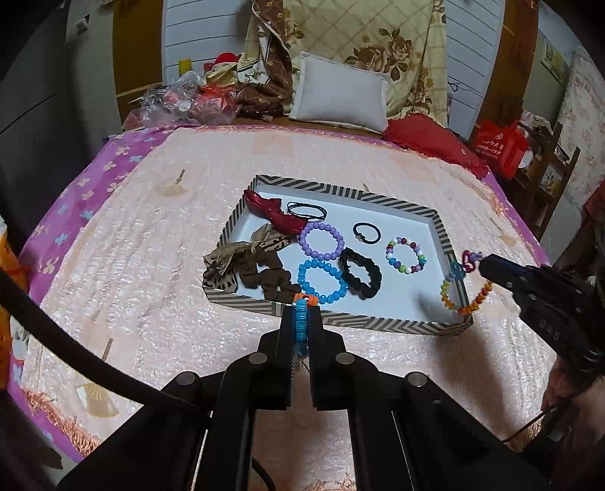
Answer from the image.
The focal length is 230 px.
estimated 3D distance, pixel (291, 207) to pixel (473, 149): 1.34m
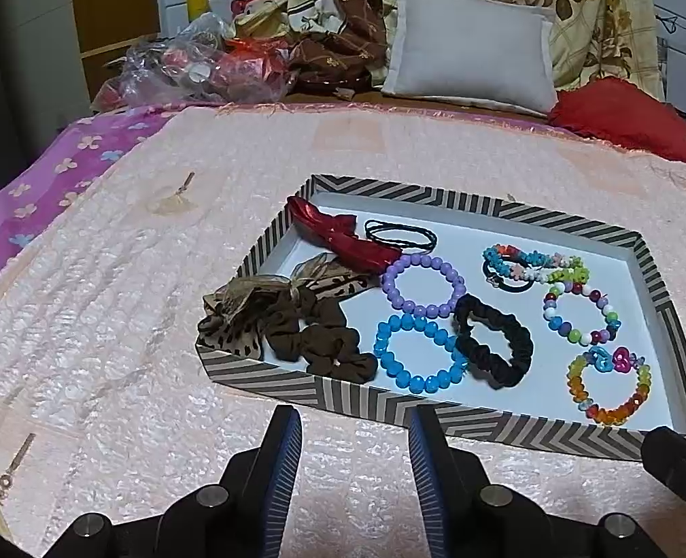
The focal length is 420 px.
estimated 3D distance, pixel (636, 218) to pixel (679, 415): 0.31m
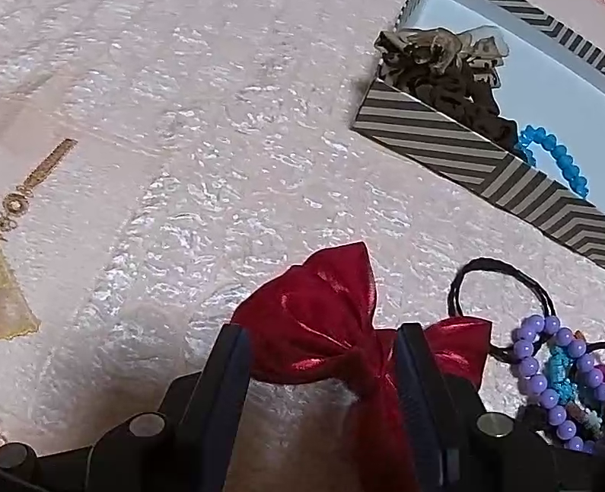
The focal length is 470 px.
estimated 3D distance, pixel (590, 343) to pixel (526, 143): 0.14m
